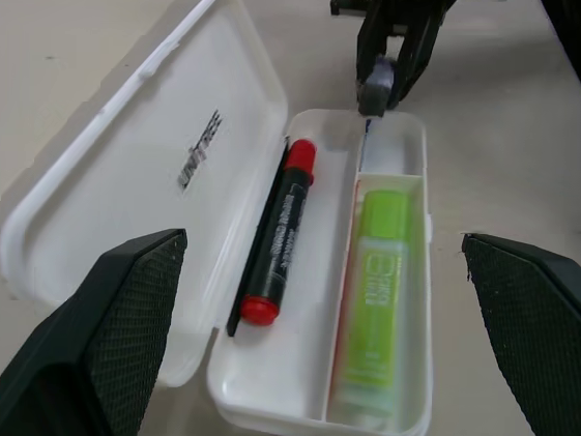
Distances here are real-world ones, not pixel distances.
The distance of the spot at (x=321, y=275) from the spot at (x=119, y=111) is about 113 millimetres.
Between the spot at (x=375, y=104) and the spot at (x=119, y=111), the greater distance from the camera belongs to the spot at (x=375, y=104).
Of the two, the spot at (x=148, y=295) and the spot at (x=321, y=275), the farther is the spot at (x=321, y=275).
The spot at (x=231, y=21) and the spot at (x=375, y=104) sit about 91 millimetres from each other.
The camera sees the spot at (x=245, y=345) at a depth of 174 millimetres.
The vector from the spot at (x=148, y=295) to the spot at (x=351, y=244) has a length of 139 millimetres.
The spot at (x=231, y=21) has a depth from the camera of 221 millimetres.
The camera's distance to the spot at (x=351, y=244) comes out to 206 millimetres.
